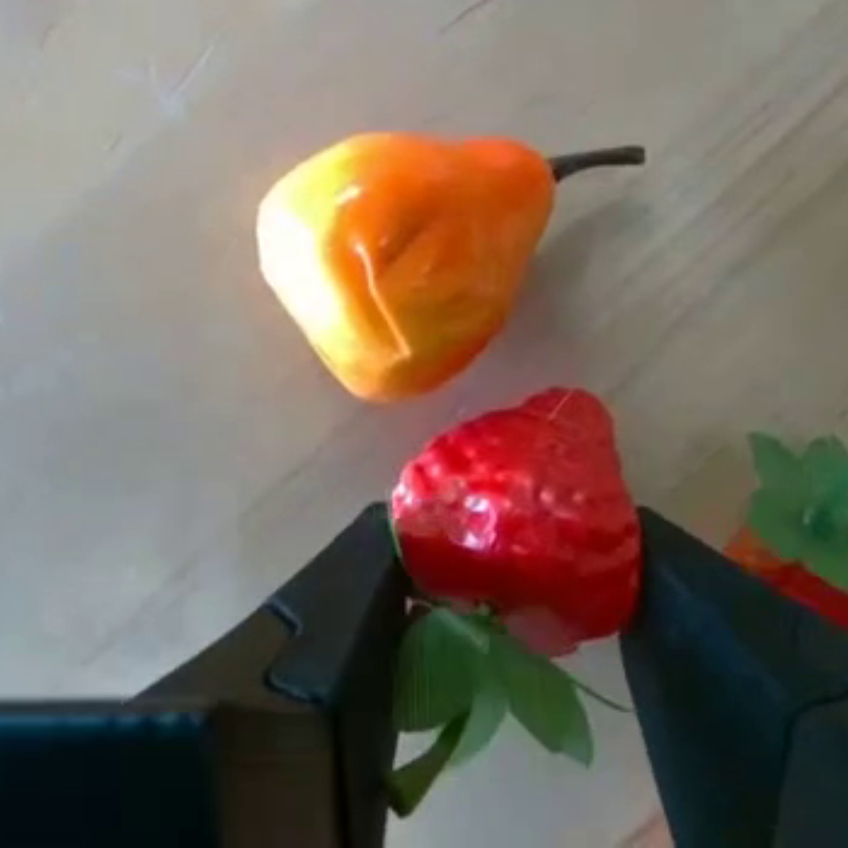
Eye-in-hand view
1. Is the red strawberry at <514, 510> wider than what fits between fingers that open to 12 millimeters? Reply YES or NO.
YES
2. Which way must the red strawberry at <514, 510> move to reach the toy strawberry at <827, 541>, left or right?
right
